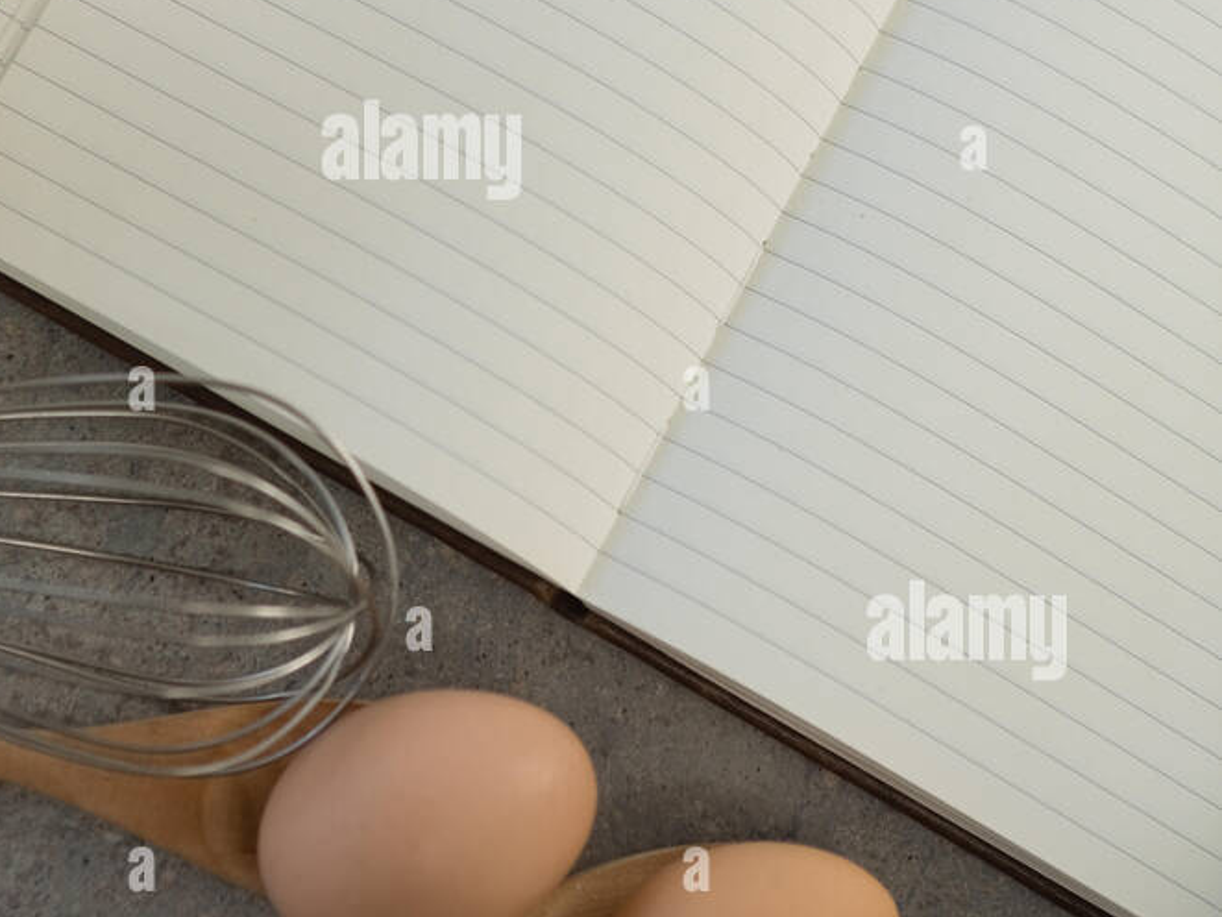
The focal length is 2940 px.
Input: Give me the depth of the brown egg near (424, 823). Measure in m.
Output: about 0.478 metres
